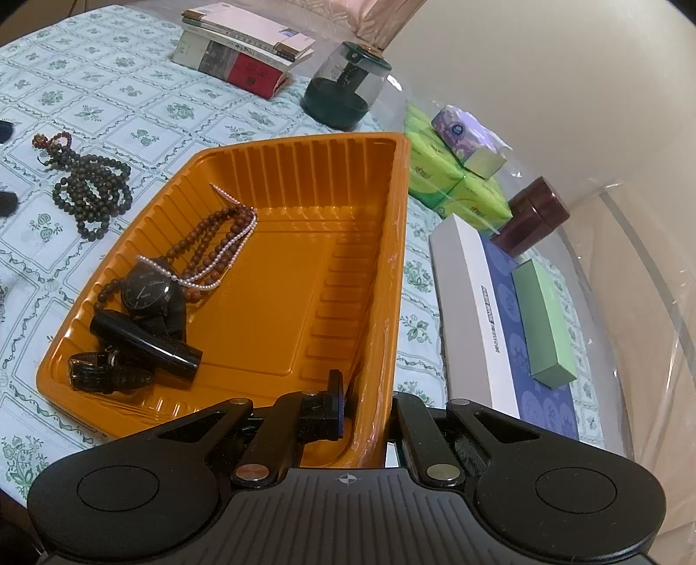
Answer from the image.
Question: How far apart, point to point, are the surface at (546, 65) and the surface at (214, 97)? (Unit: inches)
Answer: 51.2

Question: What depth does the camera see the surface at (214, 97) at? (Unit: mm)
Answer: 392

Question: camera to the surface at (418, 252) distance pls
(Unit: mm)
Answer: 437

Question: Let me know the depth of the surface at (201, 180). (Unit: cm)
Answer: 27.1

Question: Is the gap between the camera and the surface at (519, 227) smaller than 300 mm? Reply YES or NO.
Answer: NO.

